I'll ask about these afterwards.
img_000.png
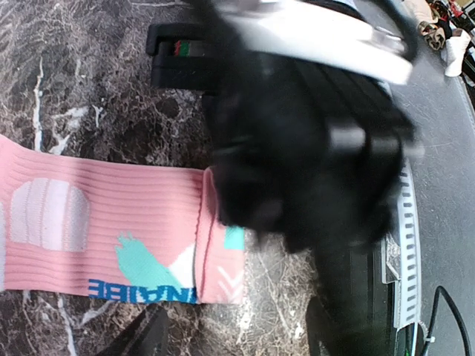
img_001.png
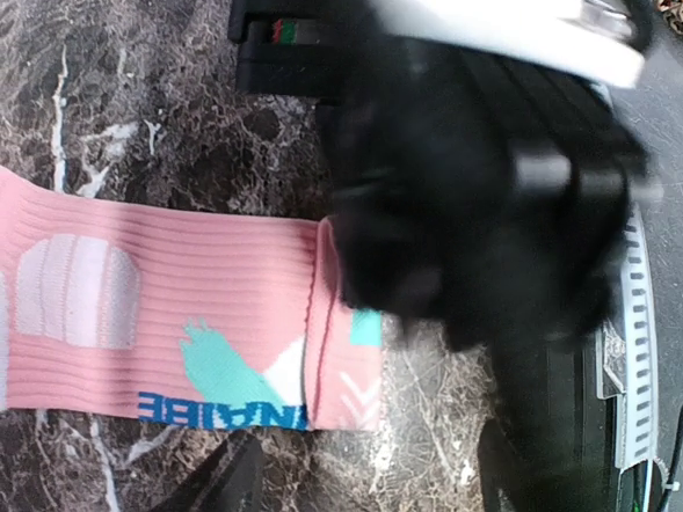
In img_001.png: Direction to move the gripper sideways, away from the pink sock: right.
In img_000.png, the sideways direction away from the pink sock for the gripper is right.
